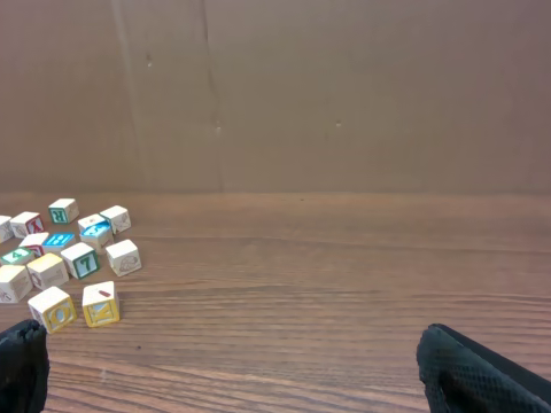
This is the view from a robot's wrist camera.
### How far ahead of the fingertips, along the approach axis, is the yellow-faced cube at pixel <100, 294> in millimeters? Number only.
227

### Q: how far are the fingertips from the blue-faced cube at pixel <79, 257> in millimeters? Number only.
394

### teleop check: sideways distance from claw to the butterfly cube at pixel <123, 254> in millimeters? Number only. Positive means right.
-141

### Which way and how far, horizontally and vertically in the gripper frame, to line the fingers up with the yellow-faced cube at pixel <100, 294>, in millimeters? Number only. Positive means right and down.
(-142, 164)

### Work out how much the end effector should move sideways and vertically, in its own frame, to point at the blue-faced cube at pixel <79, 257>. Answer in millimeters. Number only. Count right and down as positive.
(-193, 168)

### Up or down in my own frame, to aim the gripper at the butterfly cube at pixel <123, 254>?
down

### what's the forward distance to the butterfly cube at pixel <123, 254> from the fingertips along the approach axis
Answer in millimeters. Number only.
304

